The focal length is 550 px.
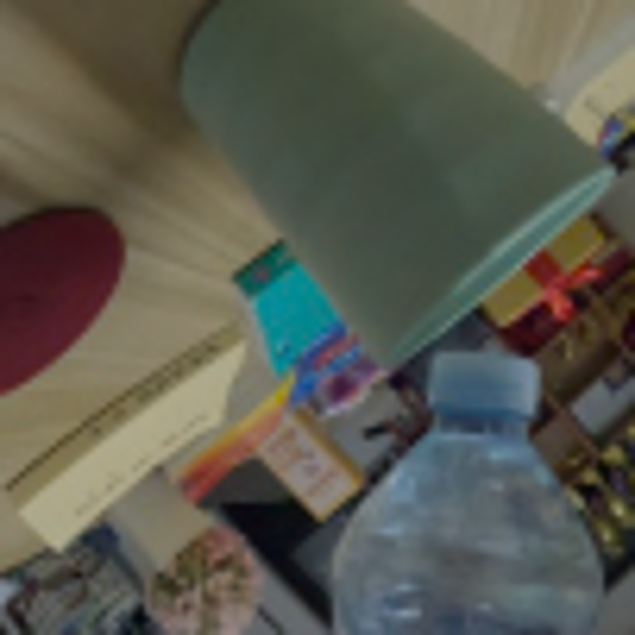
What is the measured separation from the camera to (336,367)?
0.663 metres

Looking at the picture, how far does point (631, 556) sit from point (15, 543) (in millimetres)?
3727

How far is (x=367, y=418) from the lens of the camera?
297.8 cm

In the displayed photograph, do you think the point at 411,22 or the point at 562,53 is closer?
the point at 411,22

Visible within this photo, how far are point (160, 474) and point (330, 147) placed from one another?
43.5 cm

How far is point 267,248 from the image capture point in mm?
322

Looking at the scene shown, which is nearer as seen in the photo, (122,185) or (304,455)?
(122,185)

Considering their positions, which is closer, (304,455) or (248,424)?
(248,424)

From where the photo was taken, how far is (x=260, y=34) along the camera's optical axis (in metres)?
0.131

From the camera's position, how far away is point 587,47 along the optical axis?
0.342 metres

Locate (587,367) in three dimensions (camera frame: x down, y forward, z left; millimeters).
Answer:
(267, 3044, -1626)

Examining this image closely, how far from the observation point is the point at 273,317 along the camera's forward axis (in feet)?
1.212

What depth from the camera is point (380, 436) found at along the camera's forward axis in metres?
3.176

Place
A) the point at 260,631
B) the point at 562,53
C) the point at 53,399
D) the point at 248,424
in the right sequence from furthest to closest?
the point at 260,631
the point at 248,424
the point at 562,53
the point at 53,399

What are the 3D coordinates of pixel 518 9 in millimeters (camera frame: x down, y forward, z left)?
(-172, 248, -92)

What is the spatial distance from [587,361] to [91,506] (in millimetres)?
3231

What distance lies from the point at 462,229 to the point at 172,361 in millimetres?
274

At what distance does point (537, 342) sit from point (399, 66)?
322.3 cm

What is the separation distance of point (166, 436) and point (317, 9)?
13.17 inches

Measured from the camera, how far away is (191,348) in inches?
14.00

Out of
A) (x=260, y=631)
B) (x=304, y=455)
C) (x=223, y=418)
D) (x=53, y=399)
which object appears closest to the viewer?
(x=53, y=399)

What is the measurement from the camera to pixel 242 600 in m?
0.442

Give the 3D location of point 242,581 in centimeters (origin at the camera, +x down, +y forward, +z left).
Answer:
(22.7, 44.8, 7.7)
